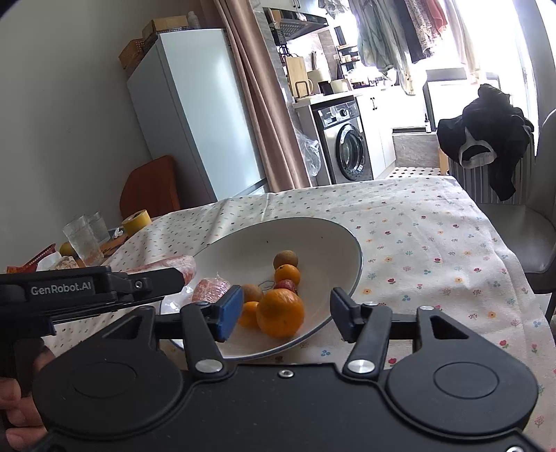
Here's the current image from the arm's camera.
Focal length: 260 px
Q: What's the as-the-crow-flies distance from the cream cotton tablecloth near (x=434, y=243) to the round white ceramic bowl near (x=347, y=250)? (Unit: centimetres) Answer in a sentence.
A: A straight line from the cream cotton tablecloth near (x=434, y=243) to the round white ceramic bowl near (x=347, y=250) would be 10.5 cm long.
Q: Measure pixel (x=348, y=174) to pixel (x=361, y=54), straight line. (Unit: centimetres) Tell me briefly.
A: As the crow flies, pixel (x=348, y=174) to pixel (x=361, y=54) is 98.0 cm.
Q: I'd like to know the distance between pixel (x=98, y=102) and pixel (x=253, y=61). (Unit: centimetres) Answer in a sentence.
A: The actual distance between pixel (x=98, y=102) and pixel (x=253, y=61) is close to 89.4 cm.
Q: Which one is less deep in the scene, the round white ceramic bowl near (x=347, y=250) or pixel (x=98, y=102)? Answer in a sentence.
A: In the depth comparison of the round white ceramic bowl near (x=347, y=250) and pixel (x=98, y=102), the closer one is the round white ceramic bowl near (x=347, y=250).
